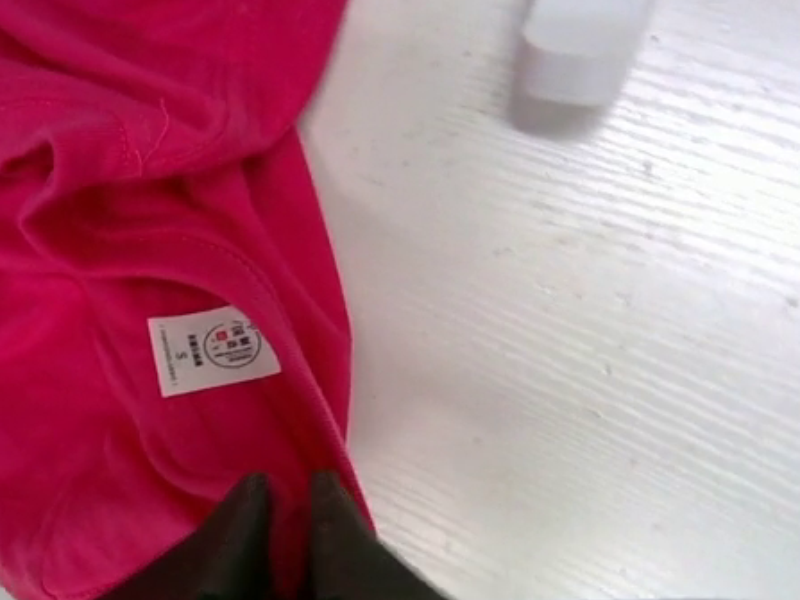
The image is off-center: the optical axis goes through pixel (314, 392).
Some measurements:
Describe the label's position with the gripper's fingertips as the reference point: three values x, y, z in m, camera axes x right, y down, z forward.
(-0.027, -0.032, 0.070)
